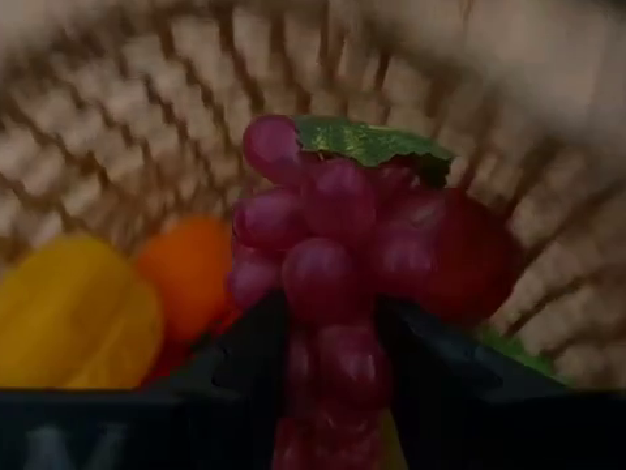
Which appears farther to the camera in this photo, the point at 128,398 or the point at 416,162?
the point at 416,162

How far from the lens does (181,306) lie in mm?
199

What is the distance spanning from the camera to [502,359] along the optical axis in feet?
0.229

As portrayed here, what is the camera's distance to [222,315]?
0.687 feet

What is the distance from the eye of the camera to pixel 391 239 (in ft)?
0.331

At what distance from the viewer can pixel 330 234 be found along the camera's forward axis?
102mm

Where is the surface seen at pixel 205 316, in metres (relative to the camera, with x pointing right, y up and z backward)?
(-0.053, -0.040, -0.204)

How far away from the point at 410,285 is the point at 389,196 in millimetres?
26

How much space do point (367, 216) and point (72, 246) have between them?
128 millimetres

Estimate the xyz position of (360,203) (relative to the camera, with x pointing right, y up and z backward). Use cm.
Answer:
(1.1, 0.8, -10.1)

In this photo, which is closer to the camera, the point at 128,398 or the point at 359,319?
the point at 128,398

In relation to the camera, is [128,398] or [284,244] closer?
[128,398]

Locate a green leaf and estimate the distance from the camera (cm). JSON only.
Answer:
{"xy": [367, 140], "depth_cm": 11.4}

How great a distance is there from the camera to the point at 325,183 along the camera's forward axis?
4.00 inches

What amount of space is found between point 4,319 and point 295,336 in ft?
0.350

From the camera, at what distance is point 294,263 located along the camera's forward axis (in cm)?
9.7

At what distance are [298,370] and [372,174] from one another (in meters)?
0.053

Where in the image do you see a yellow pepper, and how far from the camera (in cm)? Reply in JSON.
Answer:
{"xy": [54, 320], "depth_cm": 13.9}

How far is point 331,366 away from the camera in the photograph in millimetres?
91
